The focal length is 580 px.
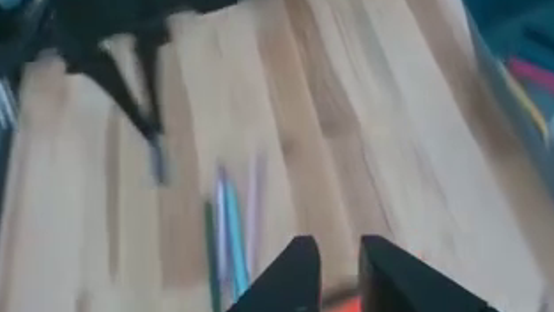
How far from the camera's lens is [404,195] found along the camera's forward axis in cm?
50.6

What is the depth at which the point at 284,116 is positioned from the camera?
600 millimetres

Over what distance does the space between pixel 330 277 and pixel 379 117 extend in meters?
0.17

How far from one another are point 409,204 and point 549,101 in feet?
0.52

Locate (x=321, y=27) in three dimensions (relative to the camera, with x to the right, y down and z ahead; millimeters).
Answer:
(51, -148, 663)

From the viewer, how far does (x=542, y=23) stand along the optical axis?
22.30 inches

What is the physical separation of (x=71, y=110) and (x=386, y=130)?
0.39 metres

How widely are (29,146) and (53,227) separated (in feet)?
0.45

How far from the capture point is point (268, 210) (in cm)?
53.7

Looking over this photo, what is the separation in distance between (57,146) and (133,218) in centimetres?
16.3

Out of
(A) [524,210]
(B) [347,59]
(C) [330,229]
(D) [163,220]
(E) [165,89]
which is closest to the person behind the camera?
(A) [524,210]

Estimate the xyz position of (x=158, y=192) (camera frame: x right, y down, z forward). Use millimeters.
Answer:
(-120, 37, 586)

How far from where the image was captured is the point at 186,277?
0.52 metres

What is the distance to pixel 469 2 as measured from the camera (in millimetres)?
552

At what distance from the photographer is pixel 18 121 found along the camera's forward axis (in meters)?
0.72

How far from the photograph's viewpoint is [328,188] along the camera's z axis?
533 mm

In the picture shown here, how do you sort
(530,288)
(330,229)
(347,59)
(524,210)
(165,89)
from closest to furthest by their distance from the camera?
(530,288), (524,210), (330,229), (347,59), (165,89)

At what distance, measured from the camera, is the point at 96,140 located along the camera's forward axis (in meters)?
0.66

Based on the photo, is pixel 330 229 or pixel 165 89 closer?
pixel 330 229

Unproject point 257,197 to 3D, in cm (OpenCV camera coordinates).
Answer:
(-1.8, 4.0, 54.8)

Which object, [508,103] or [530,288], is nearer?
[530,288]

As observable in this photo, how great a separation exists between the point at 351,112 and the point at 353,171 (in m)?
0.07

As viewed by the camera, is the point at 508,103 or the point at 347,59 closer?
the point at 508,103
